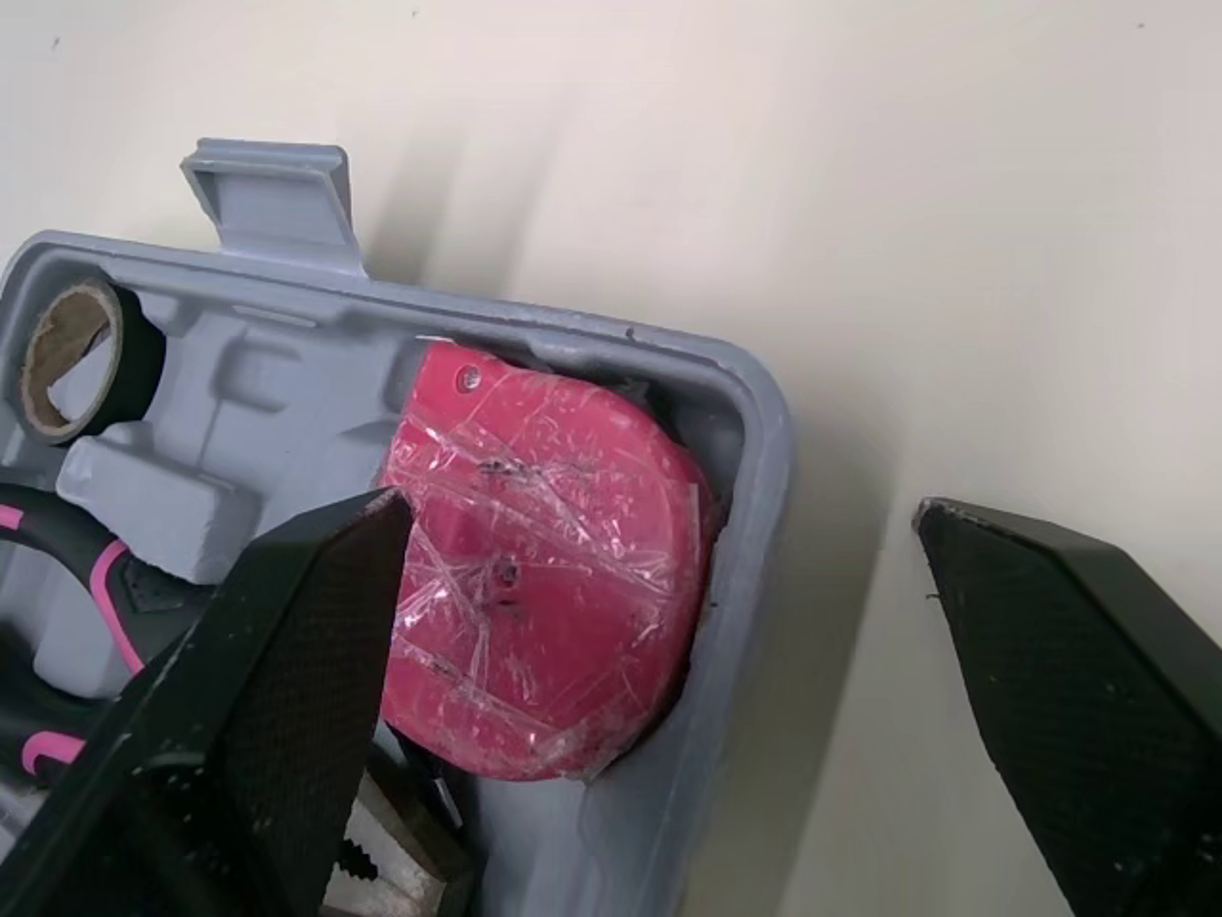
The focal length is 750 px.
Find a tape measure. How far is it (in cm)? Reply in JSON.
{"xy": [535, 556], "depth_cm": 10.7}
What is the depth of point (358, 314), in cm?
13.6
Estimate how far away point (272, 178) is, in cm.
13.1
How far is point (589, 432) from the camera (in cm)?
10.8
